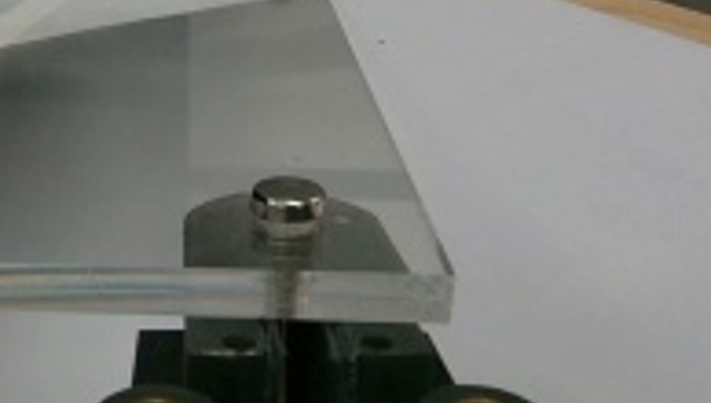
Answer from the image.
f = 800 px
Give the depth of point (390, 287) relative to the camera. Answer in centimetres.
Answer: 9
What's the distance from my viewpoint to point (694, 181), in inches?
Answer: 9
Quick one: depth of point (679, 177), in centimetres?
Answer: 23
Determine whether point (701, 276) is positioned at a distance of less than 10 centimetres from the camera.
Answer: No.
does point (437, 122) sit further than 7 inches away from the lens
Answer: Yes.
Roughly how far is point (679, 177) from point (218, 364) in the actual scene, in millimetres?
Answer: 184
